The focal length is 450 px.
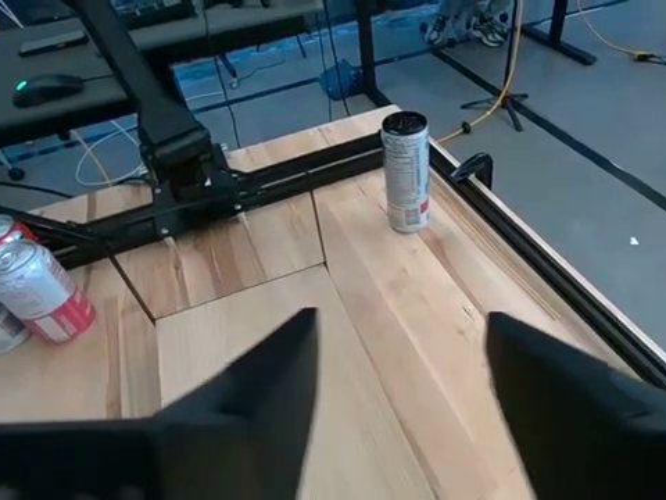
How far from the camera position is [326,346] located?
0.46 m

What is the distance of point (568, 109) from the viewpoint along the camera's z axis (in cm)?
244.2

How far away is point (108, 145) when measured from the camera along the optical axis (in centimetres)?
269.5

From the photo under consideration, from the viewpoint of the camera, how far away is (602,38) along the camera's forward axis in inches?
120.69

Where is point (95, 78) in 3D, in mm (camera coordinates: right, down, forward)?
(-500, -363, 991)

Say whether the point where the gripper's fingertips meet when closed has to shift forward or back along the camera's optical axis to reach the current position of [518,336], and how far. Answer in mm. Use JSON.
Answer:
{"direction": "back", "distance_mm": 22}

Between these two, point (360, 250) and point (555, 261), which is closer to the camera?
point (555, 261)

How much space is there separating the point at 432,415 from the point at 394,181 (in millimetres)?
284

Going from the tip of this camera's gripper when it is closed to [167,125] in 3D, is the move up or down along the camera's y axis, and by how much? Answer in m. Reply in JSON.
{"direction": "up", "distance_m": 0.177}

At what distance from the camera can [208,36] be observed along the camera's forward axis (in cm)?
94.5

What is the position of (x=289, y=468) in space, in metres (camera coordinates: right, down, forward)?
(-0.007, 0.038, 0.079)

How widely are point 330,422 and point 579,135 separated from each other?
2.37 m

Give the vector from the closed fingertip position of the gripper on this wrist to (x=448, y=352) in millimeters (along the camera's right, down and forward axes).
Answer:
(106, 92, 371)

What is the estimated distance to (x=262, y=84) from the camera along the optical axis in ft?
10.18

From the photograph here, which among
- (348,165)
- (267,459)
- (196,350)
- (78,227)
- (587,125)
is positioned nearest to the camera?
(267,459)

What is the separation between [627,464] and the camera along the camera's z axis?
55mm

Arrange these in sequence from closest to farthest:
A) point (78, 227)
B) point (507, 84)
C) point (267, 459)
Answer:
point (267, 459) < point (78, 227) < point (507, 84)

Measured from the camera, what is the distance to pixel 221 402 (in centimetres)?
6.4

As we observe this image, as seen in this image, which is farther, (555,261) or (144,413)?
(555,261)

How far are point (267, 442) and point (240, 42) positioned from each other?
3.407ft

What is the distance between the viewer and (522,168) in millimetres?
2101

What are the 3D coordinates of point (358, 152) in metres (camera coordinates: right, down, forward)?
(0.046, -0.166, 0.765)

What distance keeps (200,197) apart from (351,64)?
8.270 ft

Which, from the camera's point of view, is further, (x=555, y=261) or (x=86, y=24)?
(x=86, y=24)

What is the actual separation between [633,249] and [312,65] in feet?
8.00

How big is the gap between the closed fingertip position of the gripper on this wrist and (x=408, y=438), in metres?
0.35

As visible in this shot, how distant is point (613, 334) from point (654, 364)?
0.05 metres
